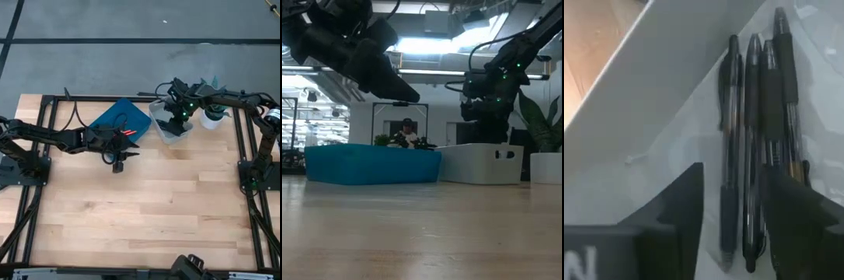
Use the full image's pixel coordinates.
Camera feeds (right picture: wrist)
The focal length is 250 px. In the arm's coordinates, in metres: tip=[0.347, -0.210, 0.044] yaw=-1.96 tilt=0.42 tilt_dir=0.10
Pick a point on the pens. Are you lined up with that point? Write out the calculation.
Pens: pixel (753, 140)
Spot straight below the gripper: (737, 170)
Gap right in the picture: about 0.010 m
Gap up in the picture: about 0.018 m
Picture right, in the arm's axes = (cos(yaw), sin(yaw)) = (cos(-1.96), sin(-1.96)) = (-0.379, -0.925)
Picture up, in the arm's axes = (-sin(yaw), cos(yaw)) = (0.925, -0.379)
Move = gap right * picture right + gap up * picture up = 0.010 * (-0.379, -0.925) + 0.018 * (0.925, -0.379) = (0.013, -0.016) m
New position = tip + move = (0.347, -0.210) + (0.013, -0.016) = (0.360, -0.226) m
Length of the move = sqrt(0.013^2 + (-0.016)^2) = 0.021 m
Lined up (within 0.02 m)? 0.021 >= 0.02, so no
